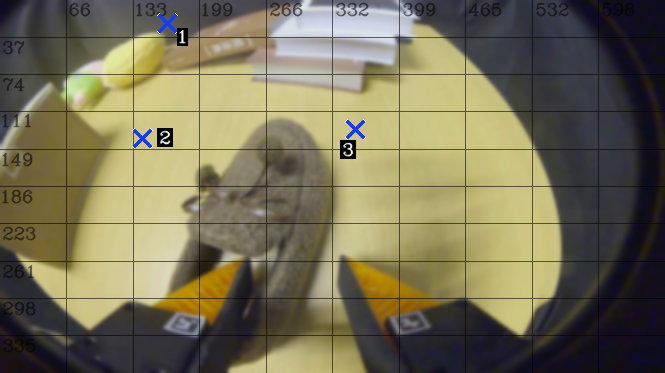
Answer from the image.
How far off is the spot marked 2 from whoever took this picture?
~0.265 m
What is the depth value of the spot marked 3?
~0.265 m
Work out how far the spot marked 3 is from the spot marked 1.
~0.835 m
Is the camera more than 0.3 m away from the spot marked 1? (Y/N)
Y
